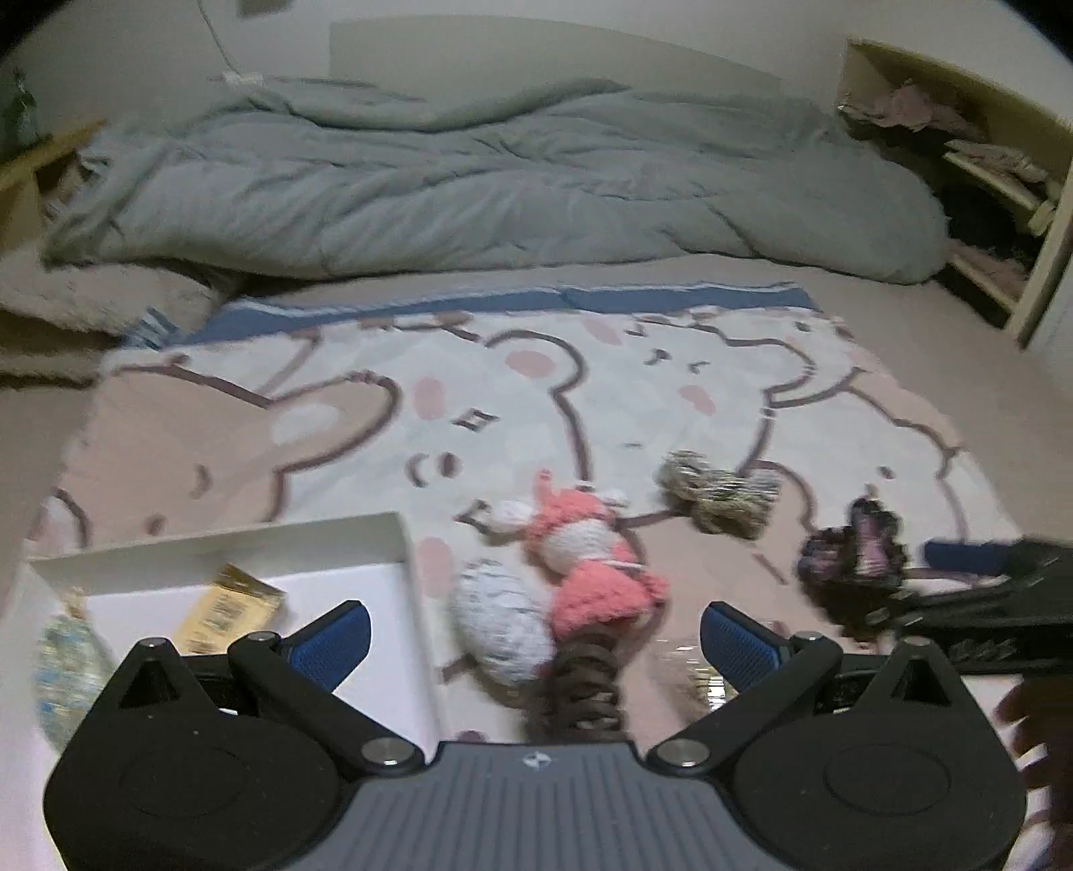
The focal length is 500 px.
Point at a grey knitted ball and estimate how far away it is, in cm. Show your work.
Location: (500, 620)
Edge pixels: (468, 654), (530, 595)
Apparent size = √((530 − 468)² + (654 − 595)²) = 86 px
Physical size ≈ 4.8 cm
Depth = focal length × physical size / apparent size = 500 × 4.8 / 86 = 27.9 cm
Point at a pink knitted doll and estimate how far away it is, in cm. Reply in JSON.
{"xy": [584, 557], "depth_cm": 30.6}
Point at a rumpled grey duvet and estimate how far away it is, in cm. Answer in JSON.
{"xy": [503, 181], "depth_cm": 63.8}
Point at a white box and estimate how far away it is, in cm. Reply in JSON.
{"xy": [215, 537], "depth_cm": 27.3}
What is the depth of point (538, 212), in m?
0.640
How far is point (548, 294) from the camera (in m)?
0.589
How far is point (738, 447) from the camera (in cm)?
43.4
